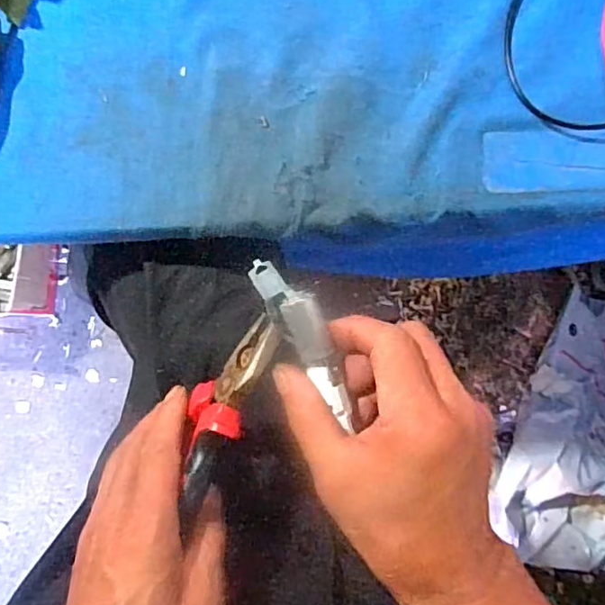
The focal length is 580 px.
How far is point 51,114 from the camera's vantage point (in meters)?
0.370

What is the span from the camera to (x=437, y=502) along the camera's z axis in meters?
0.275

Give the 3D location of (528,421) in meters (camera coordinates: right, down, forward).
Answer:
(0.331, 0.171, 0.923)

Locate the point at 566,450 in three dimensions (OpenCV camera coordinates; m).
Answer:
(0.379, 0.209, 0.914)

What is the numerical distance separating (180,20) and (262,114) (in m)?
0.090

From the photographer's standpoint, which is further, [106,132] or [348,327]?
[106,132]

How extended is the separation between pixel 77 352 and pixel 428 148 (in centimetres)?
79.0

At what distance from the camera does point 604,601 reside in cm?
98.4

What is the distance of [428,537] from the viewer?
0.278 meters

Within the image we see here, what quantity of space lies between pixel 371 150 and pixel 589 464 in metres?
0.746

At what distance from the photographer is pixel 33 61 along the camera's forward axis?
0.372 meters

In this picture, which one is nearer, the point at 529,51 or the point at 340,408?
the point at 340,408

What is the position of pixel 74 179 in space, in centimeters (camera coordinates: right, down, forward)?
(-15.3, -8.3, 36.9)

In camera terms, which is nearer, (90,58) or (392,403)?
(392,403)

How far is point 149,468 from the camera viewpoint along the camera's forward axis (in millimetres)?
315

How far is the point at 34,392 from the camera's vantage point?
3.199 ft

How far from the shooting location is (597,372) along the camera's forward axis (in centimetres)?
97.2

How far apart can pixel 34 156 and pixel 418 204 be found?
25.8cm

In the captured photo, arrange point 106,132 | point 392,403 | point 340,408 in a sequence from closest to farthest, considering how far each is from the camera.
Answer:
point 392,403 → point 340,408 → point 106,132

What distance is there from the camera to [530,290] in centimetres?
98.2

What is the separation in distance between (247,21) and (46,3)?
14.2 cm

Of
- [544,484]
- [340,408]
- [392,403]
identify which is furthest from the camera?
[544,484]

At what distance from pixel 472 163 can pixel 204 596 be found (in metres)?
0.298
